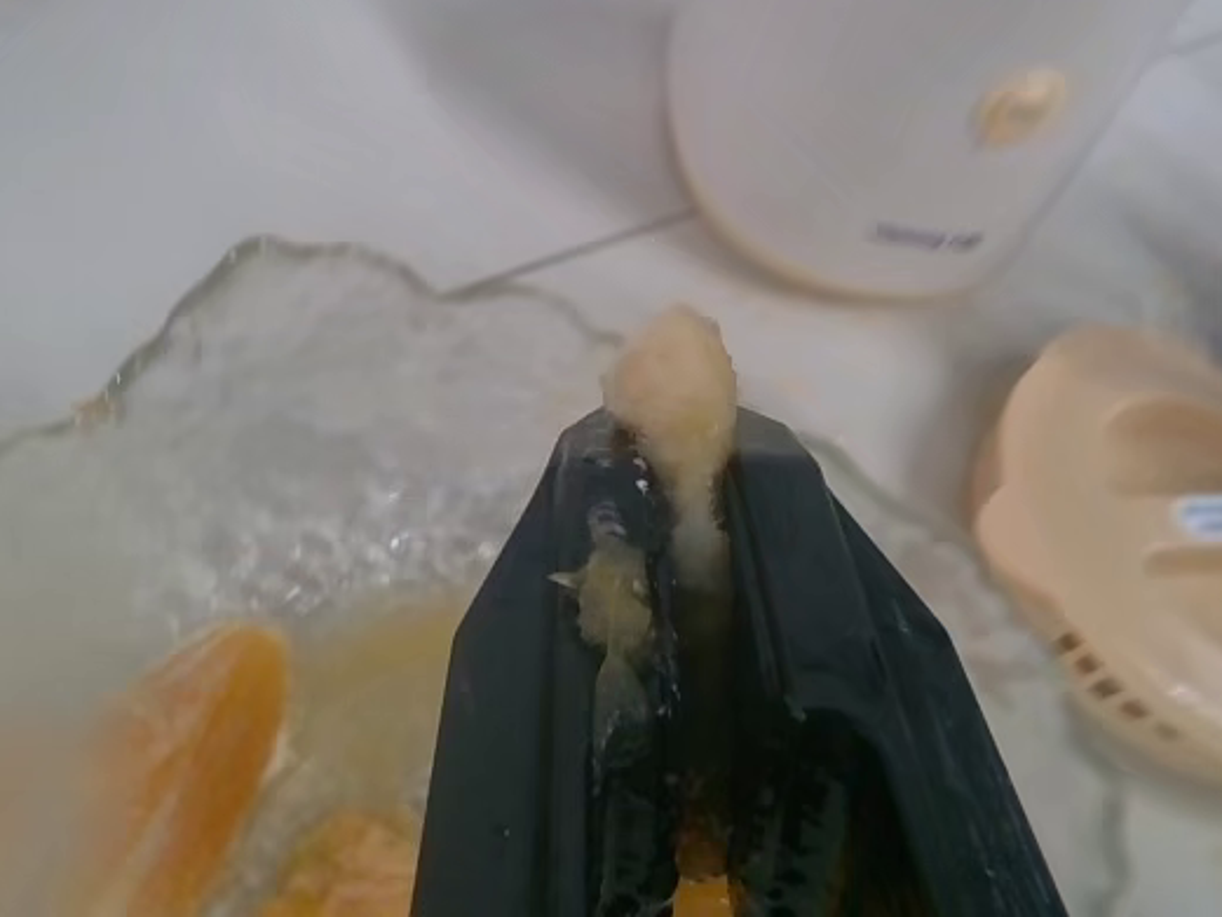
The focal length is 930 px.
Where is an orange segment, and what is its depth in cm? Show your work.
Position in the image: (188, 742)
Opposite edges: (98, 762), (261, 781)
Size in pixels = √((261 − 98)² + (781 − 762)²) = 164 px
True size ≈ 2.9 cm
Depth = focal length × true size ÷ size in pixels = 930 × 2.9 ÷ 164 = 16.4 cm
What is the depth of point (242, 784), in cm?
16.8
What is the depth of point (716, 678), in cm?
6.8
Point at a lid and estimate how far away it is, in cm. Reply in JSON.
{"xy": [1157, 507], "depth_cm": 24.4}
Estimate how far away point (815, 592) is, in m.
0.064
